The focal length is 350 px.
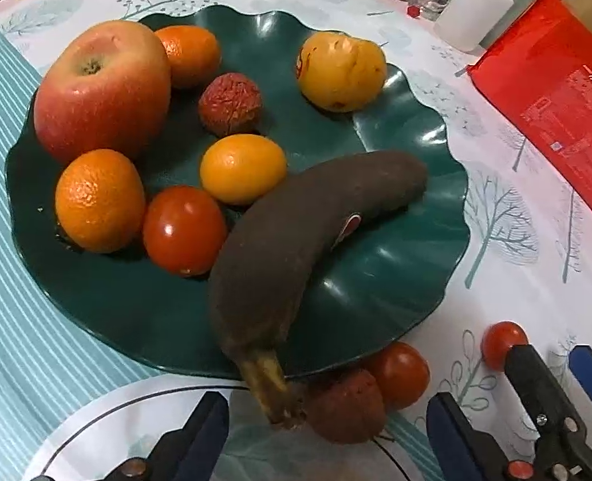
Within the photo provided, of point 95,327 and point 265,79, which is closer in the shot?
point 95,327

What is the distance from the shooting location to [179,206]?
125 mm

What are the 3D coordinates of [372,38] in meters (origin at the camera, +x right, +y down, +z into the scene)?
(0.068, -0.203, 0.300)

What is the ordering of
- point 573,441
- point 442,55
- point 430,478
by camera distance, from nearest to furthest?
point 573,441 < point 430,478 < point 442,55

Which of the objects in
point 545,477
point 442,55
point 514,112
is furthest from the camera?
point 442,55

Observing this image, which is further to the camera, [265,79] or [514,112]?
[514,112]

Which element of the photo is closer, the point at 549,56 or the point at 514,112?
the point at 549,56

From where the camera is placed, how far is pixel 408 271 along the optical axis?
16.0 cm

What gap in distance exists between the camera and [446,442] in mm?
85

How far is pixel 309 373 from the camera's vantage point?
4.53 inches

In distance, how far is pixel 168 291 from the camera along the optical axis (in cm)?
13.2

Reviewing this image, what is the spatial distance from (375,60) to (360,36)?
0.486ft

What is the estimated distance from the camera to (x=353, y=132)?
21.0 centimetres

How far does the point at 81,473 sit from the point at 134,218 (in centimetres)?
10.1

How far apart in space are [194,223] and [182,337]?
4.1cm

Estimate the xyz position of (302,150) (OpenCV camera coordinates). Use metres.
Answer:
(0.003, -0.050, 0.190)

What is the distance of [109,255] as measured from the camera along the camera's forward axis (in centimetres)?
13.3

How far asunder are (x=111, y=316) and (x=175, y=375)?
36 millimetres

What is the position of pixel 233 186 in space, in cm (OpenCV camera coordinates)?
(-2.5, -2.2, 13.8)

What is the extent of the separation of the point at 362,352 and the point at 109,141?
5.09 inches

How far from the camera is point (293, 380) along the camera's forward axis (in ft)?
0.375

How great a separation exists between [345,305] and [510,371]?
3.18 inches

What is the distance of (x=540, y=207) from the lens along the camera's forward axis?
0.261 m
